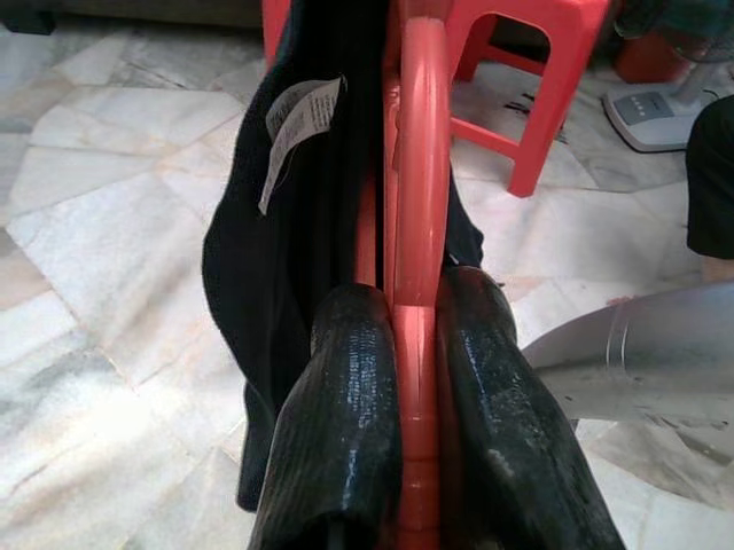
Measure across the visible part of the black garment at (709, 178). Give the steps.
Real size ≈ 25.0 cm
Endpoints: (709, 105), (709, 256)
Size in pixels = 256 − 105 = 151 px
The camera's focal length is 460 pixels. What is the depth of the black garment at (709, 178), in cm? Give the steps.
Distance = focal length × real size / size in pixels = 460 × 25.0 / 151 = 76.2 cm
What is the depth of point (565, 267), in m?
1.006
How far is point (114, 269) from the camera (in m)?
0.947
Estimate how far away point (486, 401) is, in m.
0.060
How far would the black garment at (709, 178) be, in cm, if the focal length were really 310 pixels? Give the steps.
Distance = focal length × real size / size in pixels = 310 × 25.0 / 151 = 51.3 cm
